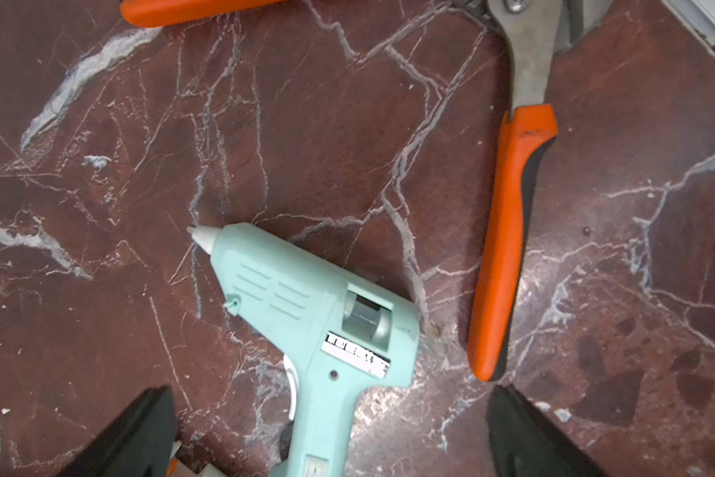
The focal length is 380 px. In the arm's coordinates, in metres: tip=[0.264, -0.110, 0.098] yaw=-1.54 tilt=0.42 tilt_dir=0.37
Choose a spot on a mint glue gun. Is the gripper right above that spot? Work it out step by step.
Mint glue gun: pixel (342, 328)
Spot straight below the gripper: (353, 307)
Offset right in the picture ~ -0.004 m
Offset up in the picture ~ -0.009 m
Picture right, in the arm's axes = (cos(yaw), sin(yaw)) = (cos(-1.54), sin(-1.54)) = (0.031, -1.000)
Picture up, in the arm's axes = (-sin(yaw), cos(yaw)) = (1.000, 0.031)
Move = offset right * picture right + offset up * picture up = -0.004 * (0.031, -1.000) + (-0.009) * (1.000, 0.031) = (-0.009, 0.004) m
Target = tip + move = (0.264, -0.110) + (-0.009, 0.004) = (0.255, -0.106) m
Length of the move = sqrt((-0.009)**2 + 0.004**2) = 0.010 m
Lined up (within 0.02 m)? 0.010 < 0.02, so yes
